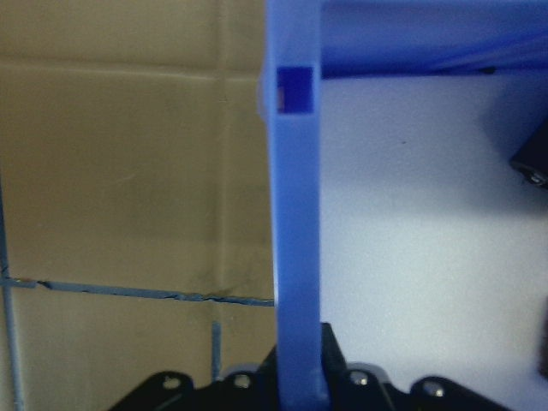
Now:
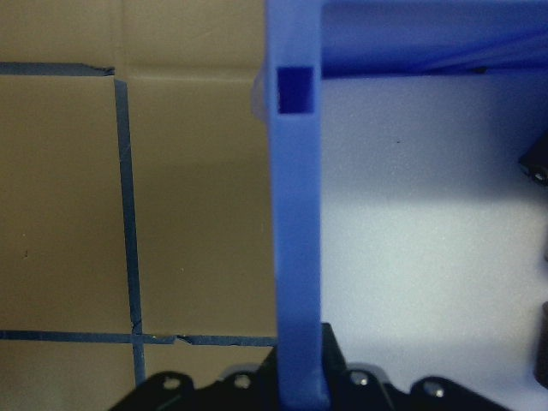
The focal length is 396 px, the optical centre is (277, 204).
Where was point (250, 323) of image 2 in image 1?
[101, 273]
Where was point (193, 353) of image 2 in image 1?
[53, 297]
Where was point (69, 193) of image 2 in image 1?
out of view
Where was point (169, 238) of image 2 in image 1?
[30, 195]
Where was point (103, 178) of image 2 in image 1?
out of view
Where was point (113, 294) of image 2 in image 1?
out of view
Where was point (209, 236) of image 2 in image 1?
[64, 195]
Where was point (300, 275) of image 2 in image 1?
moved
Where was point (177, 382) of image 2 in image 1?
on the gripper
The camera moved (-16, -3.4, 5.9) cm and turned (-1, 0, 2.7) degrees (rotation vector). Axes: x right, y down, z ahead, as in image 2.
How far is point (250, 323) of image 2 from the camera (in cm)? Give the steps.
Same point in image 1: (101, 273)
Lens distortion: small
Corrected for the turn = (101, 273) rotated by (1, 0, -2.7) degrees = (105, 274)
Disparity in x = 105 − 250 = -145 px
Pixels from centre = 105 − 277 = -172 px
Depth = (focal length × move right − pixels from centre × move ahead) / disparity = (396 × (-16) − (-172) × 5.9) / (-145) = (-6336 − (-1014.8)) / (-145) = -5321.2 / (-145) = 36.7 cm
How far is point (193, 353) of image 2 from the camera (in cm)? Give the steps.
Same point in image 1: (53, 297)
Lens distortion: small
Corrected for the turn = (53, 297) rotated by (1, 0, -2.7) degrees = (58, 300)
Disparity in x = 58 − 193 = -135 px
Pixels from centre = 58 − 277 = -219 px
Depth = (focal length × move right − pixels from centre × move ahead) / disparity = (396 × (-16) − (-219) × 5.9) / (-135) = (-6336 − (-1292.1)) / (-135) = -5043.9 / (-135) = 37.4 cm
